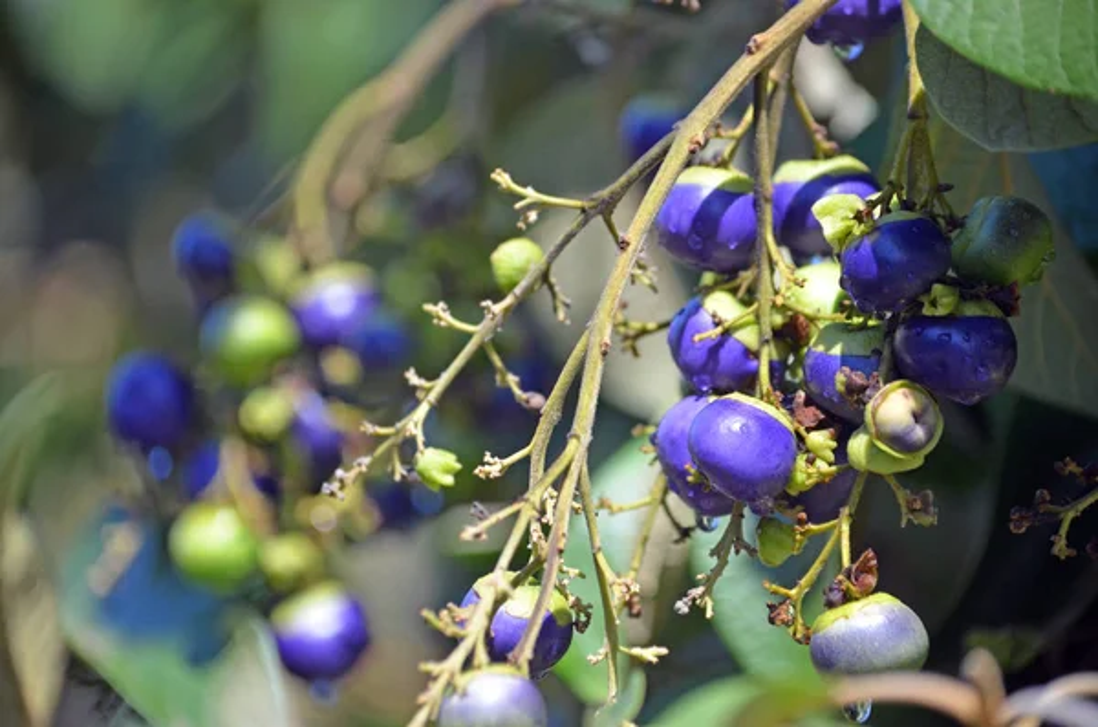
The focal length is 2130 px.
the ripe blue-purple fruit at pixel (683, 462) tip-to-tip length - 1 centimetre.
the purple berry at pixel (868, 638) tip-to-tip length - 1 centimetre.
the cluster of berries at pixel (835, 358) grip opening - 4 centimetres.
